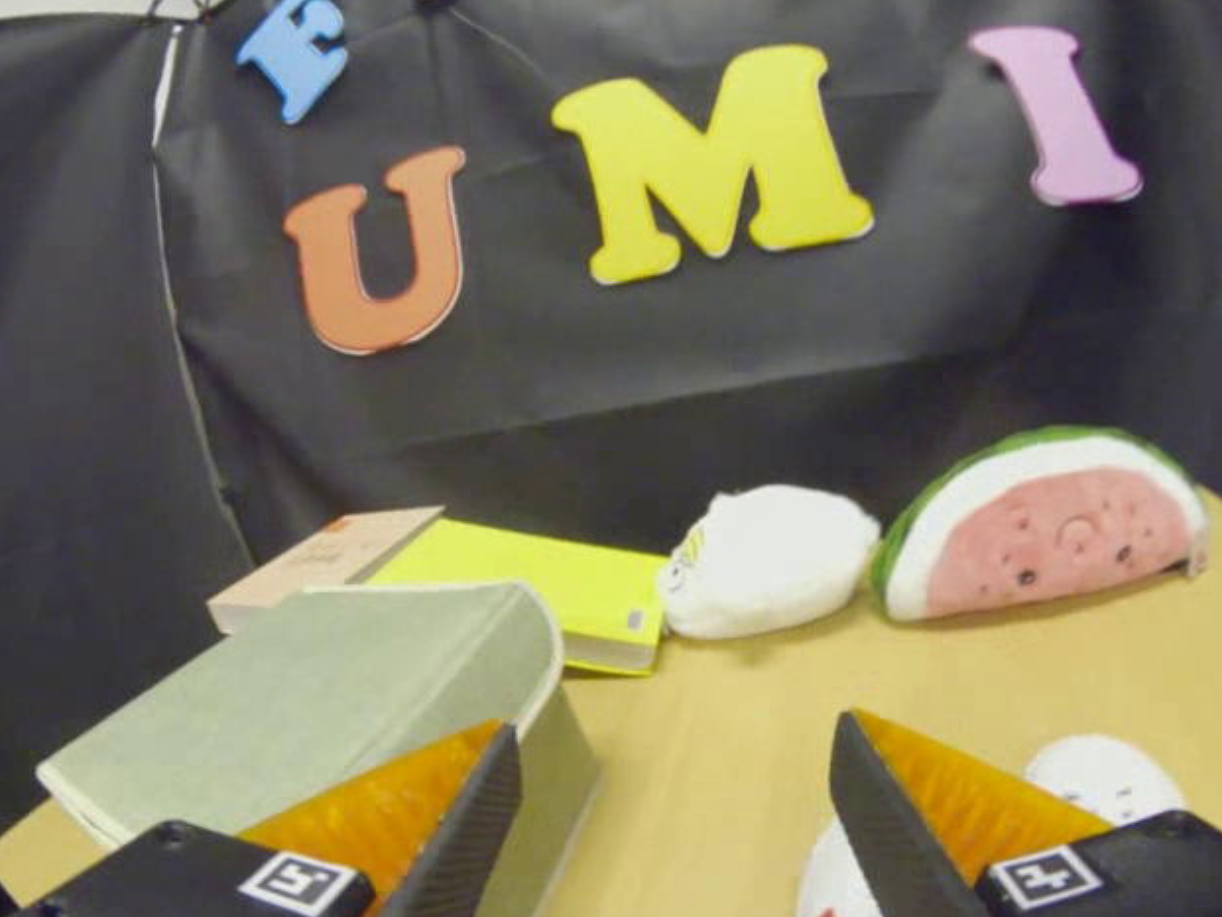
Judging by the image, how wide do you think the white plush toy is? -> 7.2 inches or so.
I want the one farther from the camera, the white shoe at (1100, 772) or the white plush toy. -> That would be the white plush toy.
